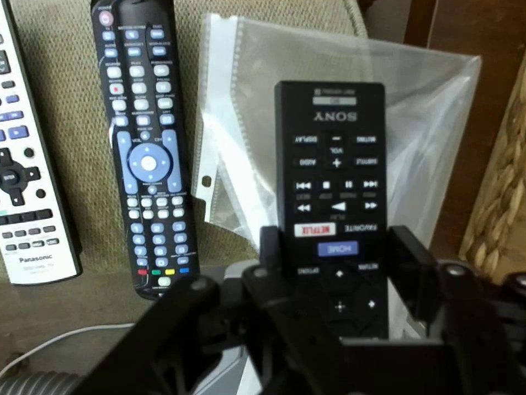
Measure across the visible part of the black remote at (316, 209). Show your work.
True size ≈ 4.3 cm
Edges: (278, 210), (385, 208)
Apparent size = √((385 - 278)² + (210 - 208)²) = 107 px
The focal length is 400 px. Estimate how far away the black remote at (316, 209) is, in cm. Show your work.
Distance from the camera = focal length × true size / apparent size = 400 × 4.3 / 107 = 16.1 cm
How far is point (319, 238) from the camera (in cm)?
15.6
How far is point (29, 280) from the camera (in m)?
0.284
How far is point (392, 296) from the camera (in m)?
0.171
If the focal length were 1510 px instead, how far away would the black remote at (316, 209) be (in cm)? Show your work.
Distance from the camera = focal length × true size / apparent size = 1510 × 4.3 / 107 = 60.7 cm
